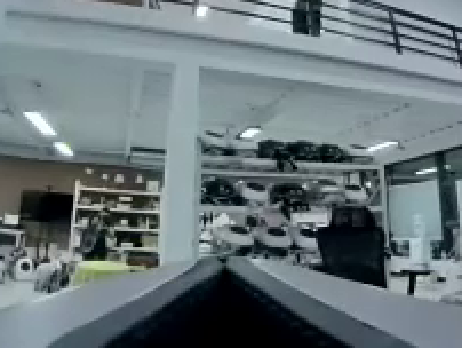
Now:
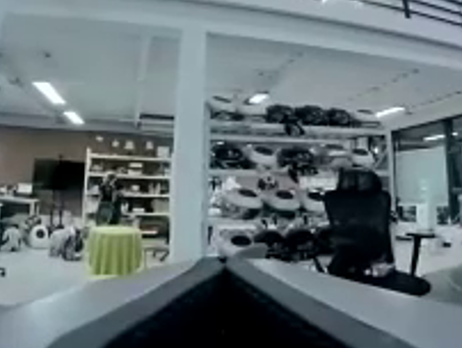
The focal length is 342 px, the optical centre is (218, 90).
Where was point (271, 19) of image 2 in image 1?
[263, 54]
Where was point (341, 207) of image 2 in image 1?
[334, 243]
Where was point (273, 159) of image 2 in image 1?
[265, 195]
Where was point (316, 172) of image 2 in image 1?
[309, 209]
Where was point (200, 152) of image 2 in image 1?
[191, 187]
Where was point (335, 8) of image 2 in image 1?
[326, 43]
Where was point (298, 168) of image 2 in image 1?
[290, 204]
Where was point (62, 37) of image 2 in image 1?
[55, 68]
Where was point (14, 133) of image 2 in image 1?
[3, 163]
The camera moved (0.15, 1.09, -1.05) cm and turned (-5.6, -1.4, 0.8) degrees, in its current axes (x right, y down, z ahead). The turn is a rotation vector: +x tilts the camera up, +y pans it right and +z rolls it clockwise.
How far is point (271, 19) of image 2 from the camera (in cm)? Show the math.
Match in image 1: (263, 54)
Lens distortion: small
Corrected for the turn = (263, 54) rotated by (5.6, 1.4, -0.8) degrees = (272, 19)
Parallax in x = 272 - 271 = 1 px, too small to triangulate
Estimated depth ~ 319.1 cm
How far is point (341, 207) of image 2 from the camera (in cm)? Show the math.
Match in image 1: (334, 243)
Lens distortion: too large to triangulate
Estimated depth ~ 243.2 cm
